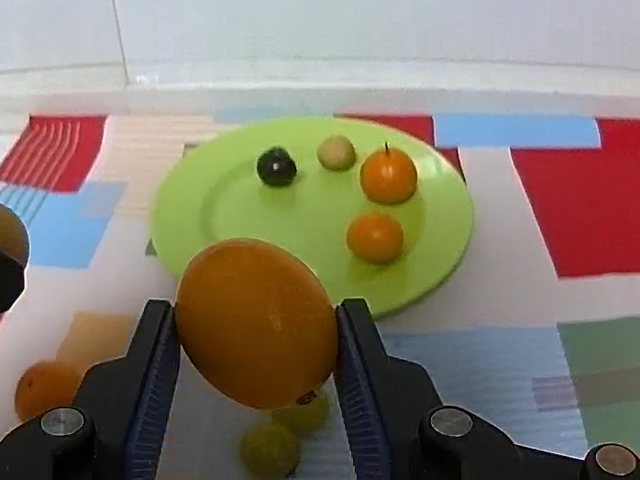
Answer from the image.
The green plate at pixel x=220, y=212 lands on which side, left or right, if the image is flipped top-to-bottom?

left

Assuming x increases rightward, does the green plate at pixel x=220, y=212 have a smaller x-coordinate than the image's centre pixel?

yes

